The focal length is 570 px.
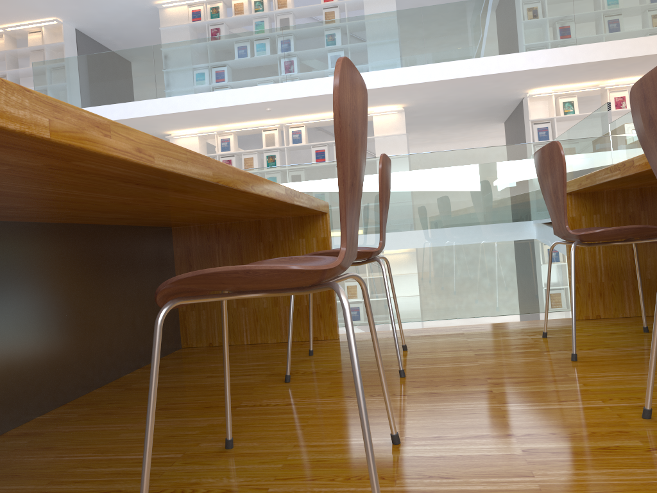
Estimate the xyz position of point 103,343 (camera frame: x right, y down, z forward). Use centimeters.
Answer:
(-78, 34, 198)

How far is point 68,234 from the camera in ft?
5.98

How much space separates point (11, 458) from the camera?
129cm

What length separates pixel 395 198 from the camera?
260 cm

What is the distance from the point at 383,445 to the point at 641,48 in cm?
717

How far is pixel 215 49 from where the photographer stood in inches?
301

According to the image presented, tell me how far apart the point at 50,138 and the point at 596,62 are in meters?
7.49

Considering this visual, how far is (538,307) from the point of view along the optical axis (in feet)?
8.40

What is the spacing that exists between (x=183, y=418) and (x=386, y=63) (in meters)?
6.54

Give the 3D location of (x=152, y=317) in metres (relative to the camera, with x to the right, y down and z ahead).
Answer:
(-0.73, 0.29, 2.35)

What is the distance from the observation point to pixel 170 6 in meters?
8.85

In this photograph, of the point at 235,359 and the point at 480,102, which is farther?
the point at 480,102

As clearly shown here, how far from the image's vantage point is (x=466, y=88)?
7.59 meters

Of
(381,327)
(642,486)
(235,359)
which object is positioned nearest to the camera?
(642,486)

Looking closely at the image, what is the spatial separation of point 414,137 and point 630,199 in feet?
28.8

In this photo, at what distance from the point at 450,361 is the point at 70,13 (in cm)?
925

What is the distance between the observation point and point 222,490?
1.02 m

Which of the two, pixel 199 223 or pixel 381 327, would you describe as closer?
pixel 199 223

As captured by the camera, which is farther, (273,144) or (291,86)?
(273,144)

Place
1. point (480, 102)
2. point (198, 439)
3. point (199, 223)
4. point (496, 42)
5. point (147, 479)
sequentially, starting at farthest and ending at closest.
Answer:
1. point (480, 102)
2. point (496, 42)
3. point (199, 223)
4. point (198, 439)
5. point (147, 479)

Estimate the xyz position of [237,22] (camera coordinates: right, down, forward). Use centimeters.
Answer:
(-142, -349, 886)

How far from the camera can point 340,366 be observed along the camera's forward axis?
1959 mm

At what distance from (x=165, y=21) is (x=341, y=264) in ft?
30.0
